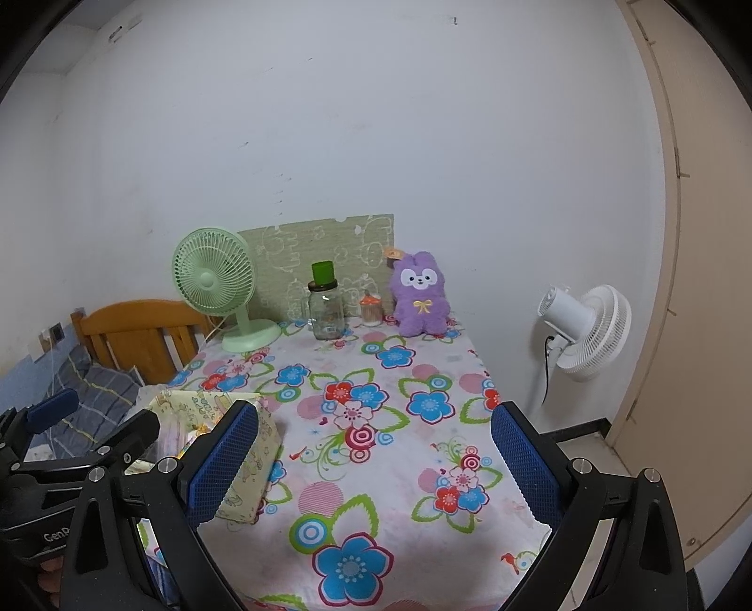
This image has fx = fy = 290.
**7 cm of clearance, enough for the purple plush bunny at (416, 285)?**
nope

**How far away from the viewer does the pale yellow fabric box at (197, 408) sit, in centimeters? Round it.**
~37 cm

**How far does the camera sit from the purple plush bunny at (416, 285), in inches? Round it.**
~27 in

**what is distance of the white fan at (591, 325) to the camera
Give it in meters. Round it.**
~0.61 m

